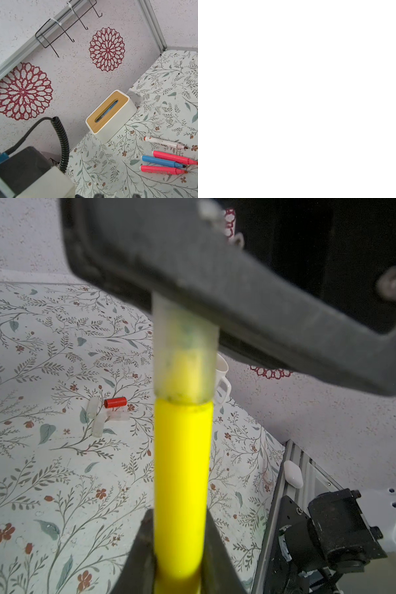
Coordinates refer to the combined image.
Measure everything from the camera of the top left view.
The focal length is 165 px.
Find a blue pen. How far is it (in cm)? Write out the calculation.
Location: (160, 162)
Edge pixels: (141, 157), (184, 167)
Size in the image = sqrt((184 - 141)**2 + (167 - 157)**2) = 44 px
Actual size ~ 11.3 cm
Depth = focal length * actual size / size in the image = 165 * 11.3 / 44 = 42.4 cm
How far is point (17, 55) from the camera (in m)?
0.547
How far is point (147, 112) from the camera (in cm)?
58.4
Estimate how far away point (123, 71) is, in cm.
78.7
